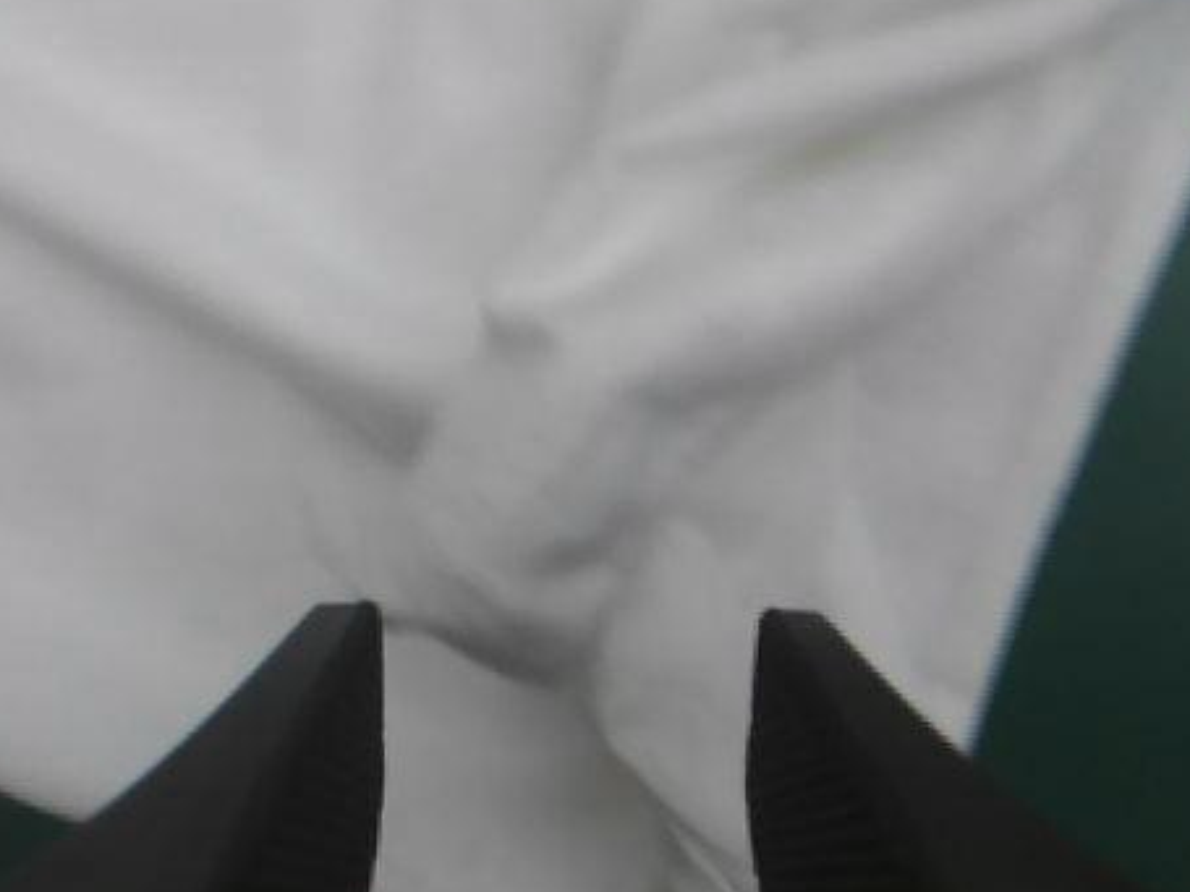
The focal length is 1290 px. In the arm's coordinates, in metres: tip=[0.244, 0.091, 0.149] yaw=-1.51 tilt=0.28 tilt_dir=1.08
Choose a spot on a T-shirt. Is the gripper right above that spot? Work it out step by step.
T-shirt: at (568, 226)
Spot straight below the gripper: (671, 492)
Error right in the picture ~ -0.016 m
Error up in the picture ~ 0.038 m
Picture right, in the arm's axes = (cos(yaw), sin(yaw)) = (cos(-1.51), sin(-1.51)) = (0.061, -0.998)
Picture up, in the arm's axes = (-sin(yaw), cos(yaw)) = (0.998, 0.061)
Move = error right * picture right + error up * picture up = -0.016 * (0.061, -0.998) + 0.038 * (0.998, 0.061) = (0.037, 0.018) m
Target = tip + move = (0.244, 0.091) + (0.037, 0.018) = (0.281, 0.109) m
Length of the move = sqrt(0.037**2 + 0.018**2) = 0.041 m
Lined up (within 0.02 m)? 0.041 >= 0.02, so no
